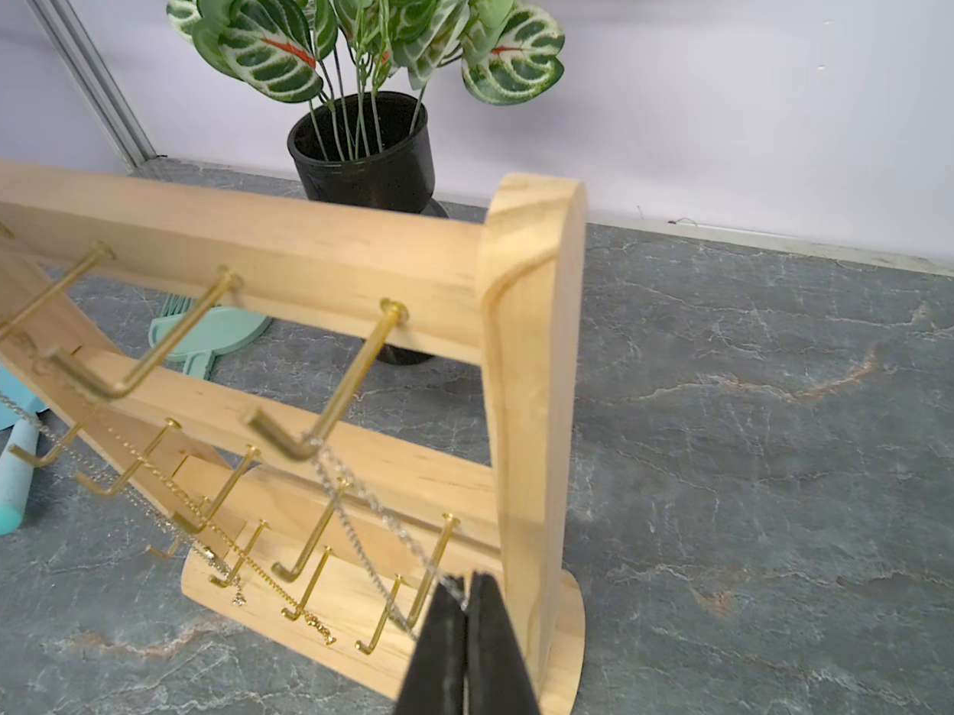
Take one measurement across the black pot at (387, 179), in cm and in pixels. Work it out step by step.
Actual size ≈ 8.1 cm
Edges: (300, 176), (428, 150)
Apparent size = √((428 − 300)² + (176 − 150)²) = 131 px
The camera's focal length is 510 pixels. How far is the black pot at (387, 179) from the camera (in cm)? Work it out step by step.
Depth = focal length × actual size / apparent size = 510 × 8.1 / 131 = 31.5 cm
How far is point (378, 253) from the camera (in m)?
0.09
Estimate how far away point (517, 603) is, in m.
0.13
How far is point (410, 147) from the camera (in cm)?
31.7
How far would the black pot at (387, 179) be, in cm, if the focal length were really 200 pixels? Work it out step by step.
Depth = focal length × actual size / apparent size = 200 × 8.1 / 131 = 12.4 cm
